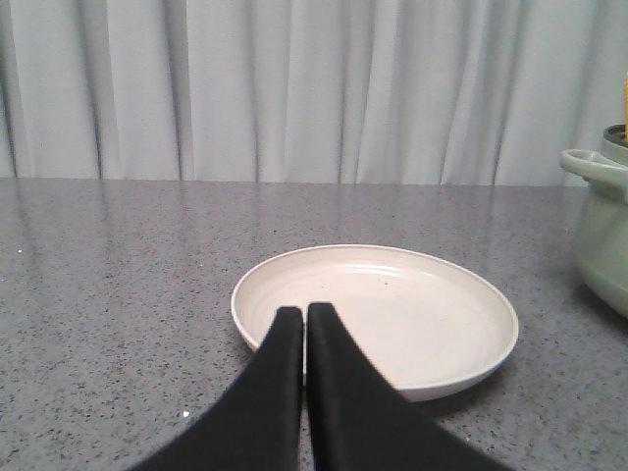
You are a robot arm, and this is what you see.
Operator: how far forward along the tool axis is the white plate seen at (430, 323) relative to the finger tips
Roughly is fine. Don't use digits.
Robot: Eight inches
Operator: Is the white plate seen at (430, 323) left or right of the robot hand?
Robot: Right
